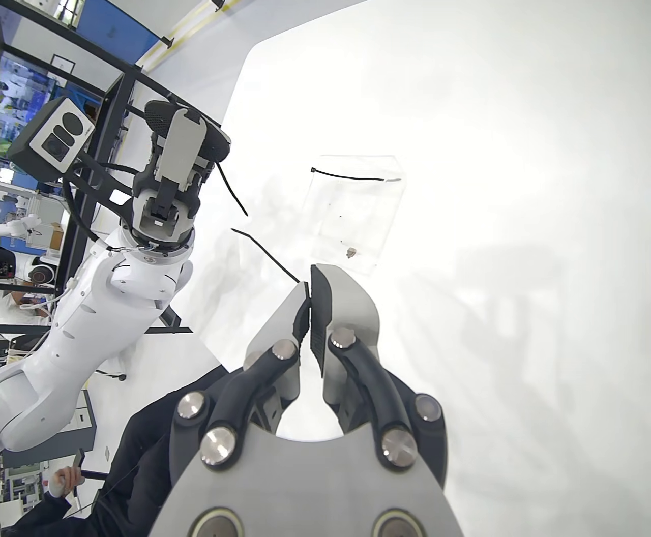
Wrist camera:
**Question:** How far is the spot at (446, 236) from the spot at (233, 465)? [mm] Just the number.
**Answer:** 235

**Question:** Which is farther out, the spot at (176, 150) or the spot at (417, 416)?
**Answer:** spot at (176, 150)

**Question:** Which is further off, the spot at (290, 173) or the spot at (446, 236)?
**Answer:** spot at (290, 173)

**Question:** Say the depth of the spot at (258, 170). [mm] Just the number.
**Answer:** 418

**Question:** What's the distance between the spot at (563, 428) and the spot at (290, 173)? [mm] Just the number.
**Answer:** 397

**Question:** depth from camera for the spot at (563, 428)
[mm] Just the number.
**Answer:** 157

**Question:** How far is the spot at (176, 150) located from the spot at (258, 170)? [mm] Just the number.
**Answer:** 271

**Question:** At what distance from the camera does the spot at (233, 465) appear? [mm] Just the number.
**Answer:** 55

